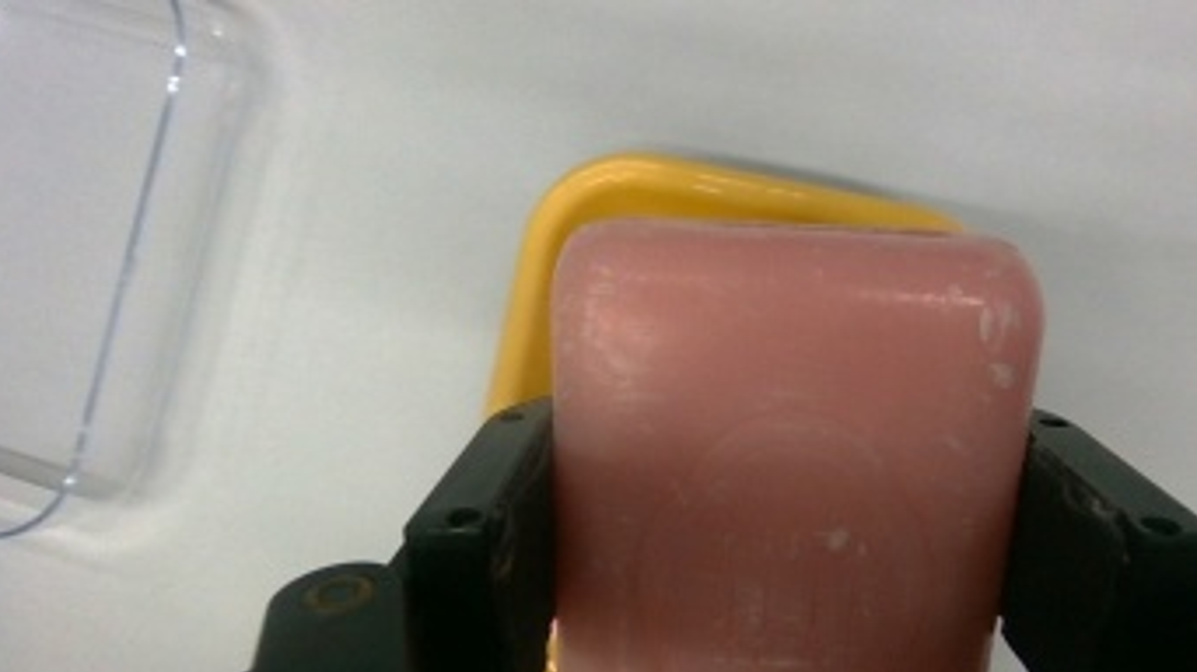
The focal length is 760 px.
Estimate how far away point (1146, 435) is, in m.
0.17
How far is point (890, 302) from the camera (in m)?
0.07
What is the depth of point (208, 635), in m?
0.19
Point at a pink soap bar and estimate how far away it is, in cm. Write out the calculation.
Pixel: (796, 362)
Opposite edges: (561, 530), (1006, 530)
Size in the image = 1006 - 561 = 445 px
True size ≈ 4.4 cm
Depth = focal length * true size / size in the image = 760 * 4.4 / 445 = 7.5 cm
